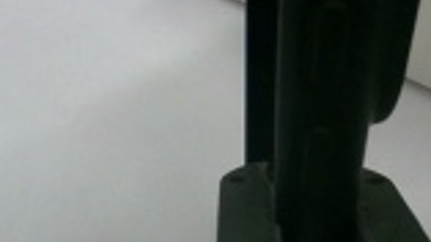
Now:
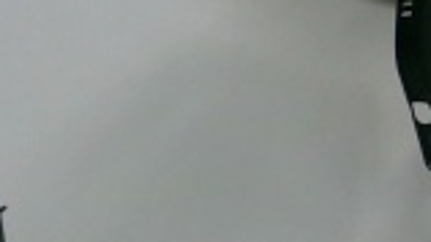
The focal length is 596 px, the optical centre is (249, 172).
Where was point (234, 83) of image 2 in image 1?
[172, 124]
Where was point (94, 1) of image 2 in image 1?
[39, 7]
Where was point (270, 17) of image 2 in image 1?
[225, 54]
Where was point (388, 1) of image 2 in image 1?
hidden
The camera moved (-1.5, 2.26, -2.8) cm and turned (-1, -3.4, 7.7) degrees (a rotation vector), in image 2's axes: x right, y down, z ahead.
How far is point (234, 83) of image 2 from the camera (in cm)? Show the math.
Match in image 1: (172, 124)
Lens distortion: small
With the camera's turn undone = (172, 124) rotated by (1, 3.4, -7.7) degrees = (201, 122)
Shift in y = 122 - 83 = 39 px
Pixels from centre = 122 - 172 = -50 px
Depth = (focal length * move down - pixels from centre * move ahead) / shift = (596 * 2.26 - (-50) * (-2.8)) / 39 = (1346.96 - 140) / 39 = 1206.96 / 39 = 30.9 cm
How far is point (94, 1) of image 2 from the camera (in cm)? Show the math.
Match in image 1: (39, 7)
Lens distortion: small
With the camera's turn undone = (39, 7) rotated by (1, 3.4, -7.7) degrees = (57, 26)
Shift in x = 57 - 94 = -37 px
Pixels from centre = 57 - 249 = -192 px
Depth = (focal length * move right - pixels from centre * move ahead) / shift = (596 * (-1.5) - (-192) * (-2.8)) / (-37) = (-894 - 537.6) / (-37) = -1431.6 / (-37) = 38.7 cm
